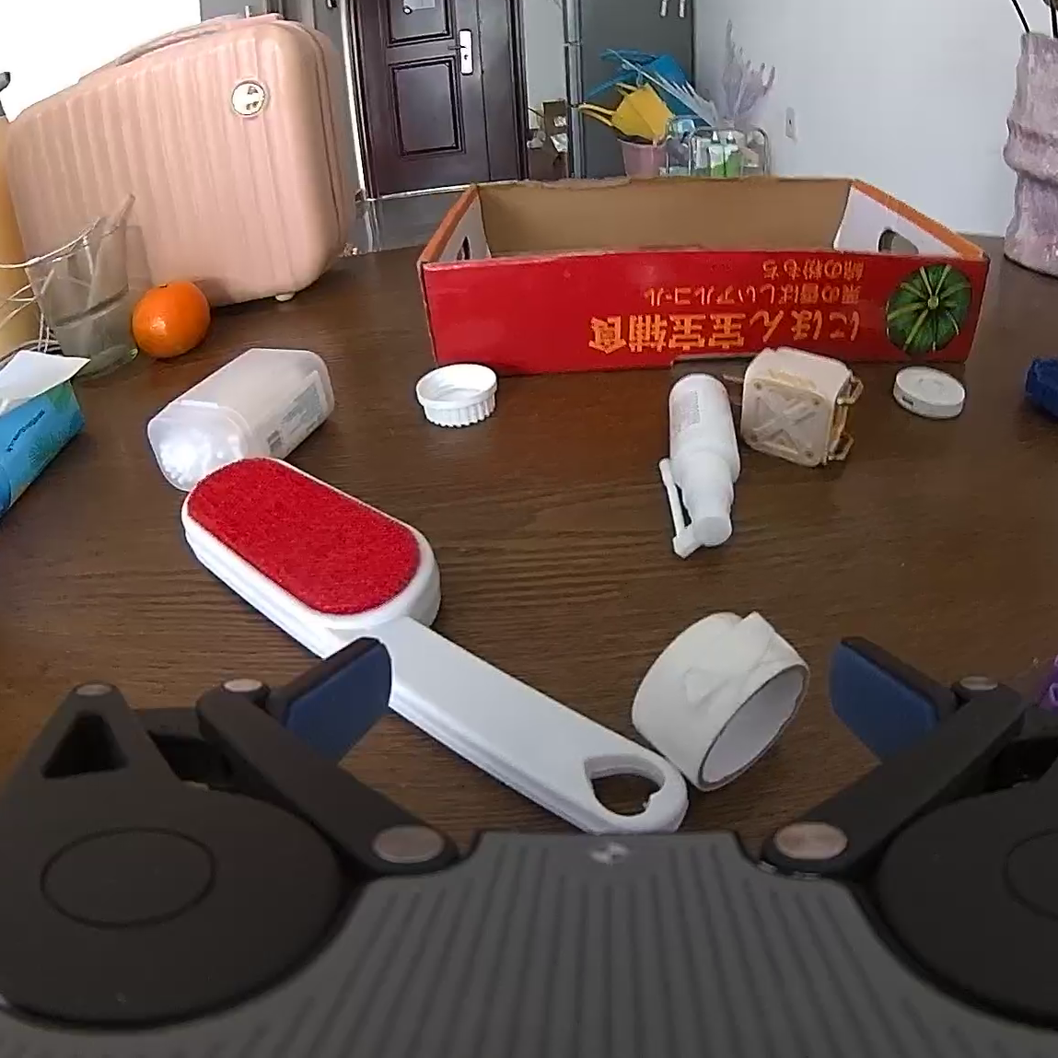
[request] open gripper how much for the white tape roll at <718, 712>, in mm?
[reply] Close to 42 millimetres.
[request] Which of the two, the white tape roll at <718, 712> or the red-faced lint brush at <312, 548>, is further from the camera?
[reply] The red-faced lint brush sits farther back.
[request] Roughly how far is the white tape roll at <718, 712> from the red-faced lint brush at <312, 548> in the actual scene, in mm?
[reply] Somewhere around 148 millimetres.
